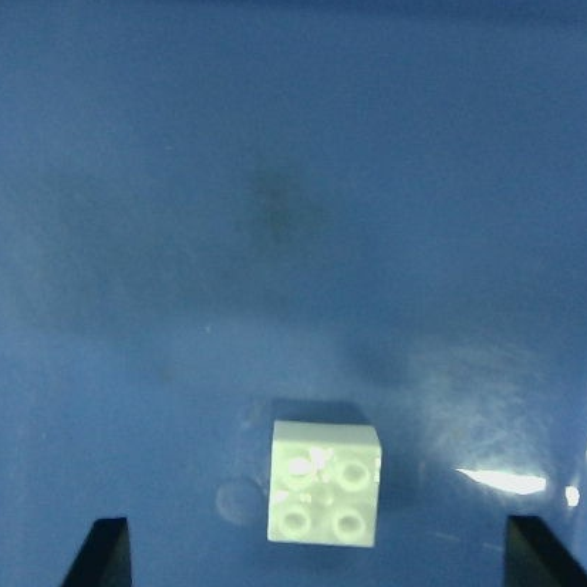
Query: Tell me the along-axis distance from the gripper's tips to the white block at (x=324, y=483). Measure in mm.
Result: Approx. 61 mm.
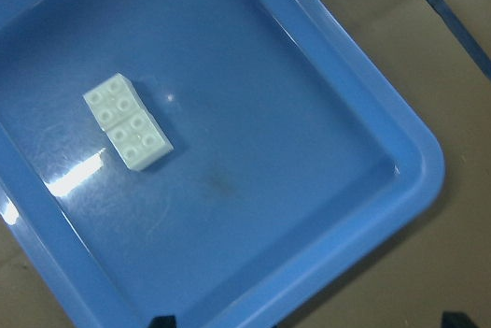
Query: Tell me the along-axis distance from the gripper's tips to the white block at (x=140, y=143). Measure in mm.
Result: Approx. 156 mm.
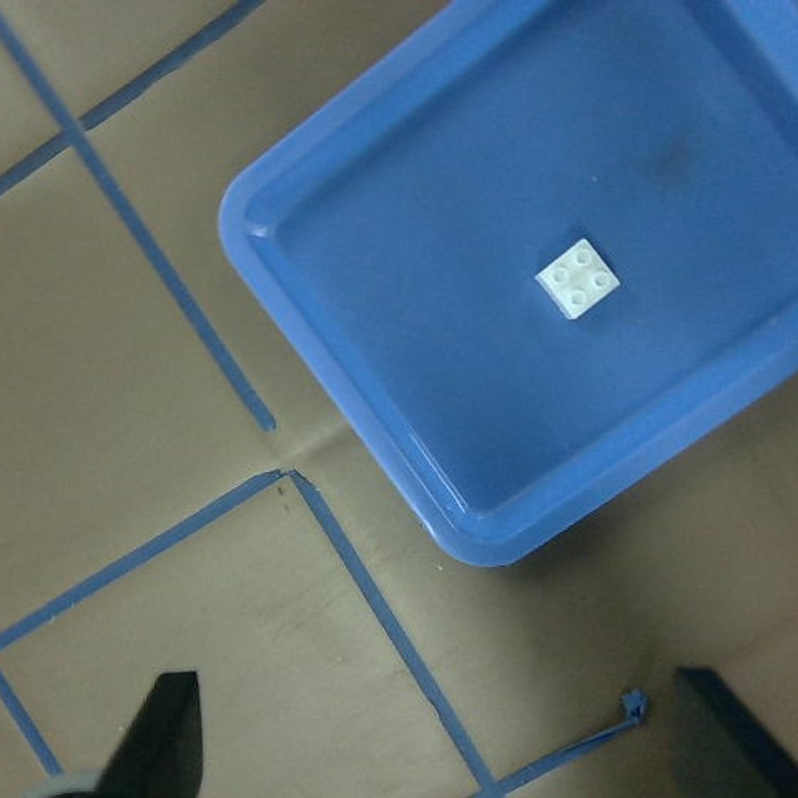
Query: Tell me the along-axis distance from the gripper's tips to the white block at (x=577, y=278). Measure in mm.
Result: Approx. 284 mm.
